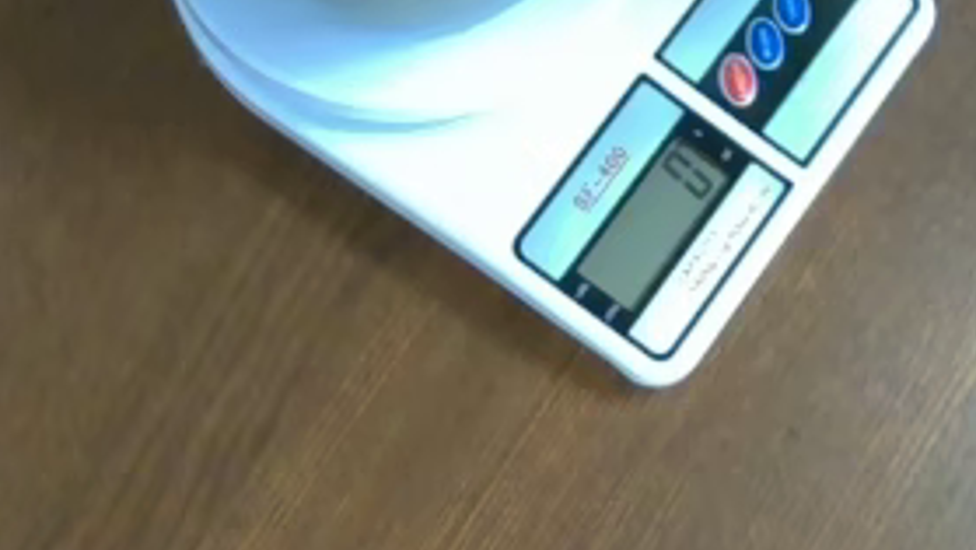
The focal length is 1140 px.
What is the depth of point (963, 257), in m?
0.34
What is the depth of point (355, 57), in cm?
31.5
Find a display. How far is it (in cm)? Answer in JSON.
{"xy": [666, 208], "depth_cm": 32.9}
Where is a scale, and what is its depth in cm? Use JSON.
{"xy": [603, 131], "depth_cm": 32.9}
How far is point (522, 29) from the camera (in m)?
0.32
